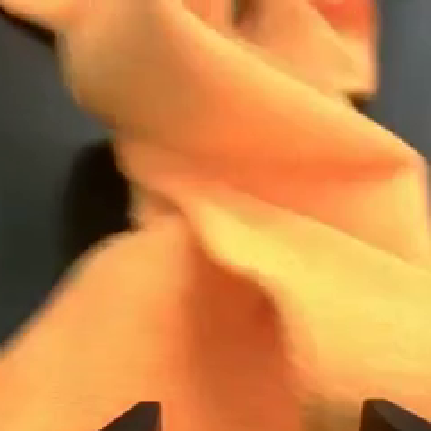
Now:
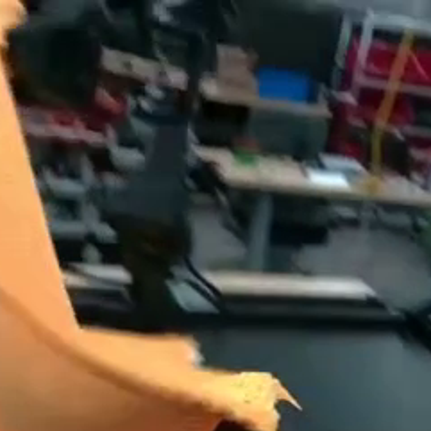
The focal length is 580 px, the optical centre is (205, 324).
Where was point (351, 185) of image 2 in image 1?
out of view
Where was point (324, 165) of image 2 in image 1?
out of view
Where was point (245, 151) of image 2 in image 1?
out of view
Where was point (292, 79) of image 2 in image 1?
out of view
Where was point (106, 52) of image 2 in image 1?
out of view
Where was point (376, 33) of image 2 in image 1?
out of view
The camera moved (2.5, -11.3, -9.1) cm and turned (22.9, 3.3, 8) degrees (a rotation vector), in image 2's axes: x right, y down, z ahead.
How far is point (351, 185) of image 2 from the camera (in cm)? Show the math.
Same point in image 1: out of view, so can't triangulate
Depth by eye ≈ 218.7 cm
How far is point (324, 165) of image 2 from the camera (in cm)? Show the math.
Same point in image 1: out of view, so can't triangulate
Depth by eye ≈ 251.7 cm
